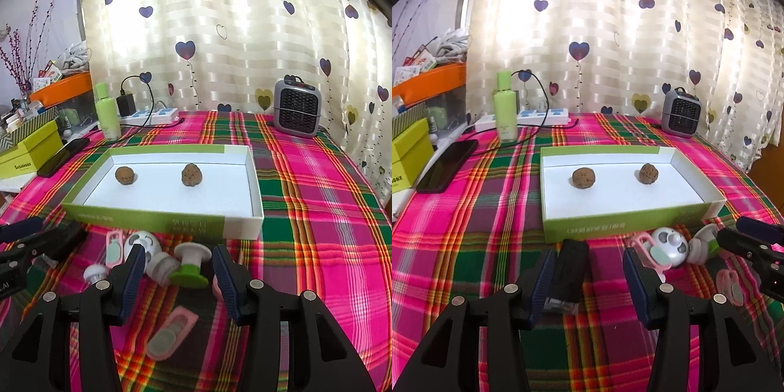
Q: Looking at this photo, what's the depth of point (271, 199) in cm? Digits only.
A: 23.3
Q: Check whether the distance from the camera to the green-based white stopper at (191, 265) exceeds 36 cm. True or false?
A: false
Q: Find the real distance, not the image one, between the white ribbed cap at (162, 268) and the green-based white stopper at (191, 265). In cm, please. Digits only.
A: 2.4
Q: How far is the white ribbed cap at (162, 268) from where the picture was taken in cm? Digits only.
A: 14.4
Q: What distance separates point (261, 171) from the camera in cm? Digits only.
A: 28.1
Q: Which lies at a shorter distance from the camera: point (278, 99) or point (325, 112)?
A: point (278, 99)
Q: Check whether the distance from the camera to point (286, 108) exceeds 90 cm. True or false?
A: false
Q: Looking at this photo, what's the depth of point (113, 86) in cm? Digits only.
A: 55.5
